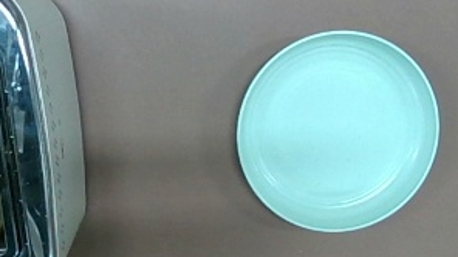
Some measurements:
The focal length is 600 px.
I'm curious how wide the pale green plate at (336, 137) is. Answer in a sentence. It's about 19.8 cm across.
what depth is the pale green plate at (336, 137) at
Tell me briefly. Depth: 59.6 cm.
